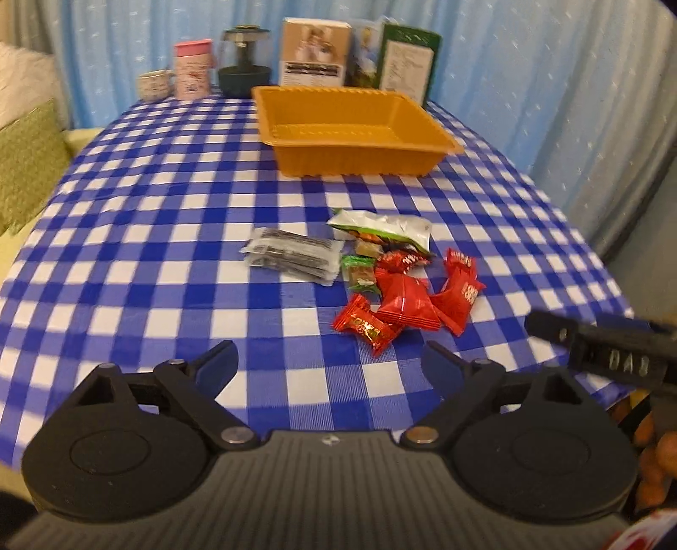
**The small green-wrapped sweet near (360, 273) is how far from the camera? Roughly is fine.**
11 inches

**Which is nearest the camera out of pixel (249, 6) and the flat dark packet near (292, 256)?**
The flat dark packet near (292, 256)

**Guess how far the silver foil pouch near (380, 224) is from the lens. Roughly is fine.**
12 inches

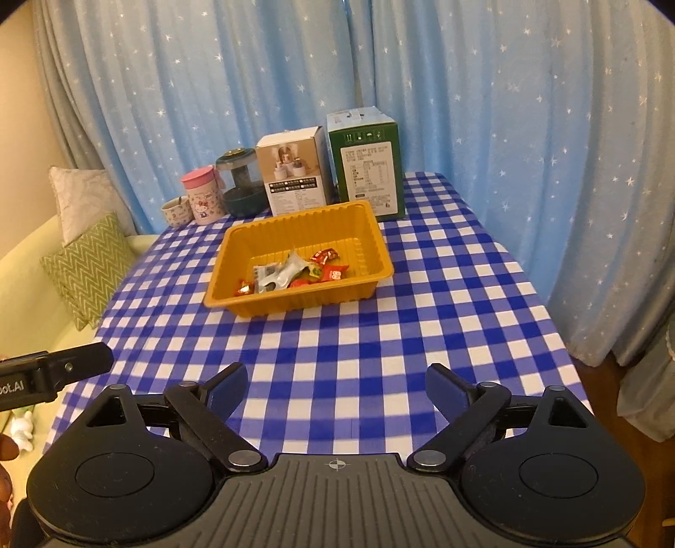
**Pixel (552, 113) is how far from the camera? Roughly is fine.**
24 inches

**Which is nearest the camera out of pixel (415, 124) and pixel (85, 435)?**
Pixel (85, 435)

**Guess how far pixel (364, 124) is from the lens. Roughly is fine.**
20 inches

